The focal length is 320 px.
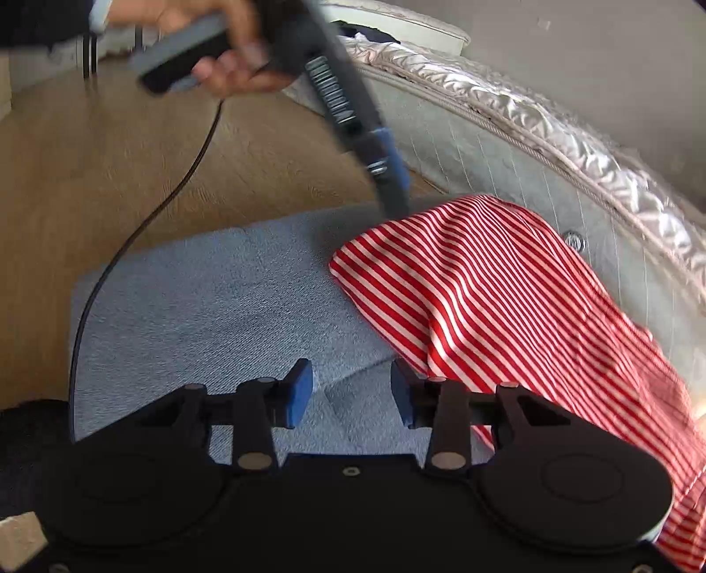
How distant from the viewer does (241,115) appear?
2.539ft

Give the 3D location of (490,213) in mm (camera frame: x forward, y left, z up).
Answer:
(290, -134, 72)

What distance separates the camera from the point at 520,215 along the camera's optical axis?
0.311m

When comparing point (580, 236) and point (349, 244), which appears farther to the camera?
point (580, 236)

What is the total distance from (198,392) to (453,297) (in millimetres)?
165

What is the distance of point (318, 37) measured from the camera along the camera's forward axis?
0.426ft

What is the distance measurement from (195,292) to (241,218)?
0.283 m

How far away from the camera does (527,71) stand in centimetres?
179.3

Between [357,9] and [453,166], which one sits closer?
[453,166]

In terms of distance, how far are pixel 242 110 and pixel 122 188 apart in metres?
0.473

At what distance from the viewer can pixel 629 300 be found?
1.321 ft

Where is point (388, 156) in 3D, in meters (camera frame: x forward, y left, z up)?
(0.170, -0.021, 0.073)

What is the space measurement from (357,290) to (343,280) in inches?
0.54

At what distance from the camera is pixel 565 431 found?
57 millimetres

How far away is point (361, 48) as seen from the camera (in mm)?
722

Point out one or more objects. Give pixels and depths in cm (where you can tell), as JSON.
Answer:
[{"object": "shirt", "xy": [508, 309]}, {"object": "black cable", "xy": [146, 221]}, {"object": "wooden floor", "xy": [88, 176], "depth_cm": 49.8}, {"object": "bare cushion", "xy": [221, 287], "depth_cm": 21.4}]

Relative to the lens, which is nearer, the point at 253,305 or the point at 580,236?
the point at 253,305

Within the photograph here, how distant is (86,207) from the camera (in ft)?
1.431
